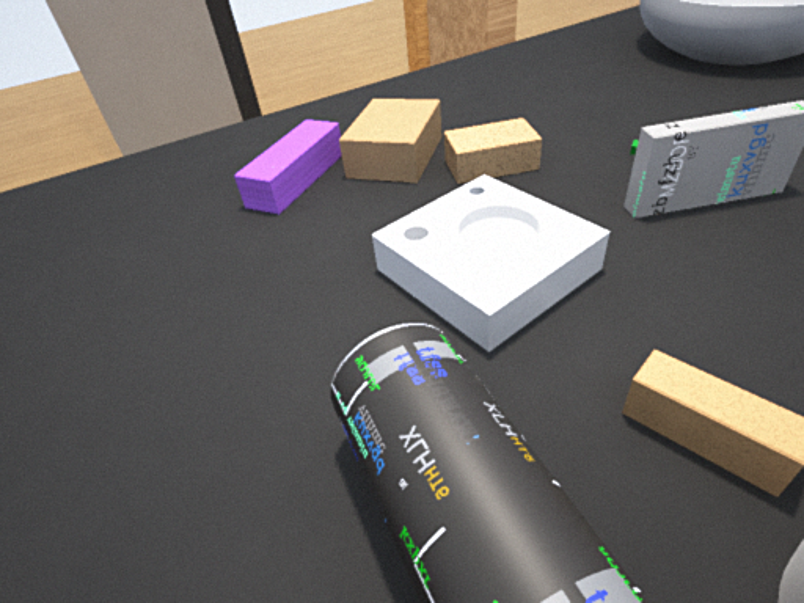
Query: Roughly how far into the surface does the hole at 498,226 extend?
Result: ~0.008 m.
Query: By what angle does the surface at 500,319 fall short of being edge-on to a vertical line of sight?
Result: ~1°.
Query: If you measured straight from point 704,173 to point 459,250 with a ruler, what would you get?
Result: ~0.158 m.
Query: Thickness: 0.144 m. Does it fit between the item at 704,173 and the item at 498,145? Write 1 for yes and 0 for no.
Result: 0
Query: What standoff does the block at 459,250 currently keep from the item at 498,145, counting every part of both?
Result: ~0.036 m.
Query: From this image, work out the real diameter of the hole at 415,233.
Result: ~0.014 m.
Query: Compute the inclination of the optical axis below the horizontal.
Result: ~42°.
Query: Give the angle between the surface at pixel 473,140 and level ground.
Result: ~1°.
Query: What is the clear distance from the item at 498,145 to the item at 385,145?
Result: ~0.012 m.
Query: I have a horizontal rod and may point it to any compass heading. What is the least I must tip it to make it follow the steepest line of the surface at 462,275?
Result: ~0°.
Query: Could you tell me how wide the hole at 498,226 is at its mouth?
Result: ~0.044 m.
